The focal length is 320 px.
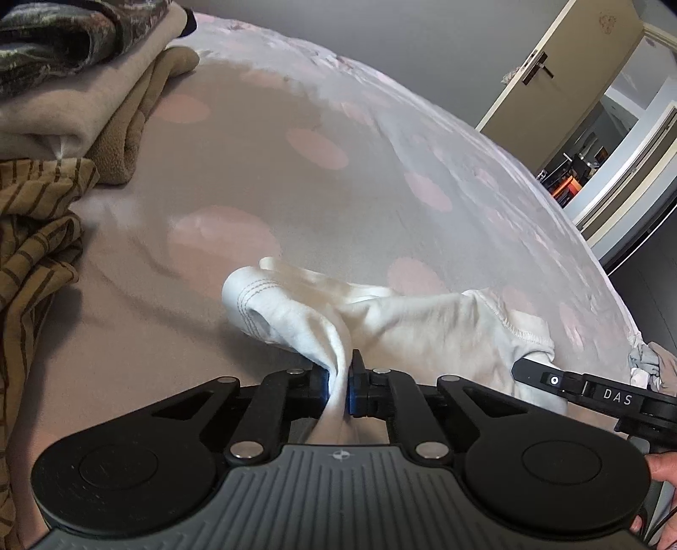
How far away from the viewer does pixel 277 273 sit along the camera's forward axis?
150 mm

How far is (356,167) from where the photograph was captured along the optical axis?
315mm

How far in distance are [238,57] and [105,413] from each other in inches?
20.96

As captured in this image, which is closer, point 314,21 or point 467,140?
point 467,140

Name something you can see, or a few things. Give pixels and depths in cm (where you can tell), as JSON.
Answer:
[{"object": "brown striped garment", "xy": [34, 237]}, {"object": "bed", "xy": [296, 178], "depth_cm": 25.3}, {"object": "white garment", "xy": [423, 322], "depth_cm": 18.1}, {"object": "door", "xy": [563, 76], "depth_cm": 123.8}]

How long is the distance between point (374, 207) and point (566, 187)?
3657 millimetres

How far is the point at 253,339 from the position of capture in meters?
0.153

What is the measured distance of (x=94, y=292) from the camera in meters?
0.123

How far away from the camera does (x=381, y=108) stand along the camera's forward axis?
53.0 cm

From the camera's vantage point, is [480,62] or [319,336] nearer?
[319,336]

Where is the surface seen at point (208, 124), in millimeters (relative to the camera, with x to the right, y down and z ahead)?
(-121, -145, 246)

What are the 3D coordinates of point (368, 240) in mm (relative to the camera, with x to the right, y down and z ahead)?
(23, -32, 246)

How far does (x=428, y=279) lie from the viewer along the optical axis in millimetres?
253

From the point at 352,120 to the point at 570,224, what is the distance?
84.8 centimetres

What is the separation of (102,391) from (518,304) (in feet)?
1.198

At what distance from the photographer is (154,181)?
0.181m

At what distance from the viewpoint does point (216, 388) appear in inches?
3.31

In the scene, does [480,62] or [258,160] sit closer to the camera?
[258,160]
